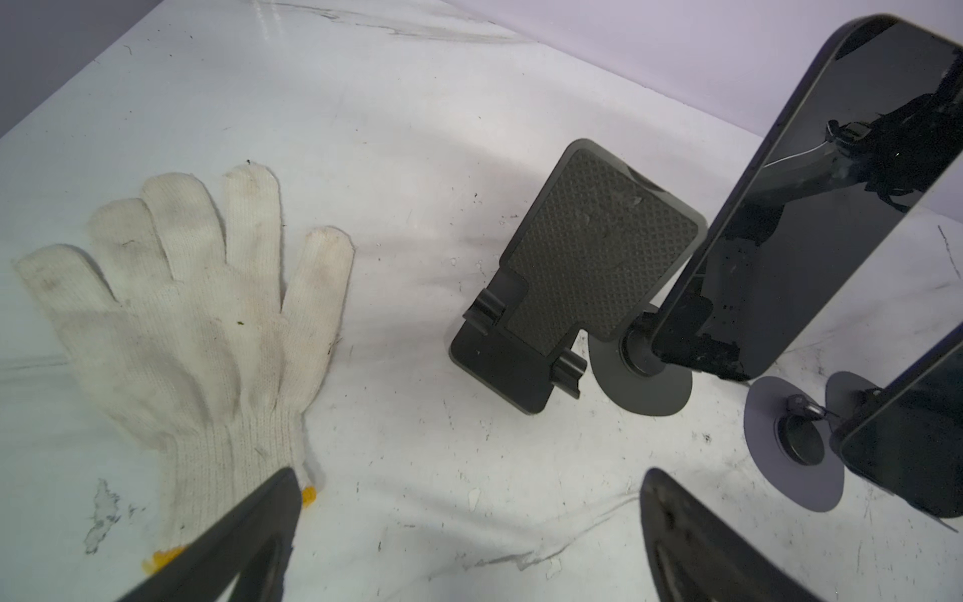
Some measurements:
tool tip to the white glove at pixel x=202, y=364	17.0 centimeters
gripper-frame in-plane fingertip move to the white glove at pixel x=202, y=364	14.6 centimeters to the left, 2.4 centimeters down
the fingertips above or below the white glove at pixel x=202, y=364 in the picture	below
